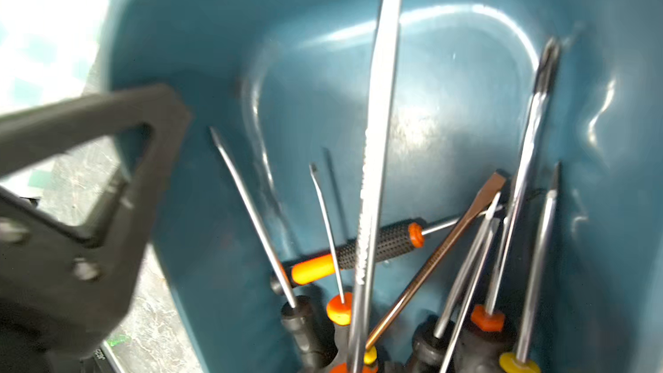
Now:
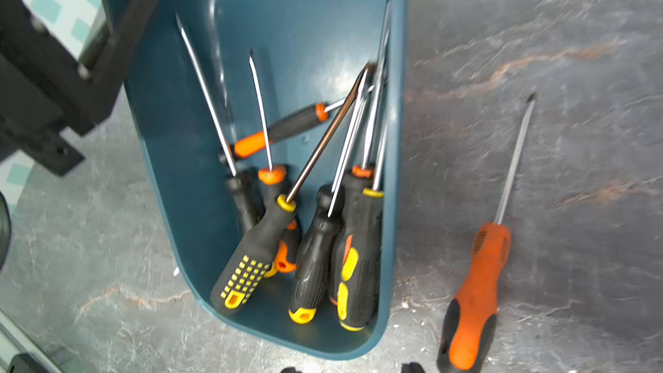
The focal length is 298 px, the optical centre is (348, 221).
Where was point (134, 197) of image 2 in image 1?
hidden
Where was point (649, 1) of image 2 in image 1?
out of view
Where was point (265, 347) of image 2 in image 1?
out of view
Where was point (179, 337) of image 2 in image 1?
hidden
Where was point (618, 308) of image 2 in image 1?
out of view
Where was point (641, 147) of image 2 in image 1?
out of view
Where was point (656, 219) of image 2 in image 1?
out of view
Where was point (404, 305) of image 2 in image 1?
out of view
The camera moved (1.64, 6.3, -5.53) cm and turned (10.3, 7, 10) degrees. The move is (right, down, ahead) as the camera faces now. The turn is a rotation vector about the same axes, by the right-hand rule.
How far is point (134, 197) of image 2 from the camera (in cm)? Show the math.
Same point in image 1: hidden, so can't triangulate
Depth by eye ≈ 35.5 cm
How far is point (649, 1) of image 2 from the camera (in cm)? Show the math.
Same point in image 1: out of view, so can't triangulate
Depth by eye ≈ 21.2 cm
